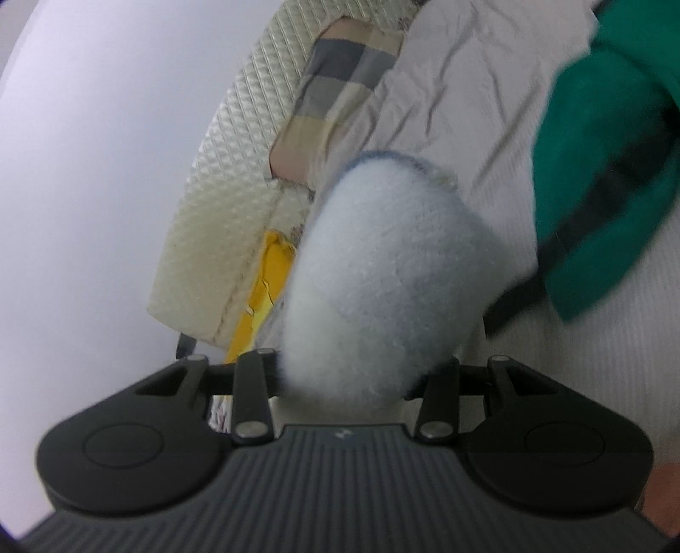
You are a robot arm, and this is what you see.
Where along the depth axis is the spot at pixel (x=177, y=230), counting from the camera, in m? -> 1.128
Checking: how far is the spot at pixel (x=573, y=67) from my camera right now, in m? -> 0.202
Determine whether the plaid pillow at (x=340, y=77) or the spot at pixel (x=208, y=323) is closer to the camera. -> plaid pillow at (x=340, y=77)
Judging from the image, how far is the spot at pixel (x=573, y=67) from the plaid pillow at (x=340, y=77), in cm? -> 89.9
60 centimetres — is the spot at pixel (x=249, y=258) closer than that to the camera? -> no
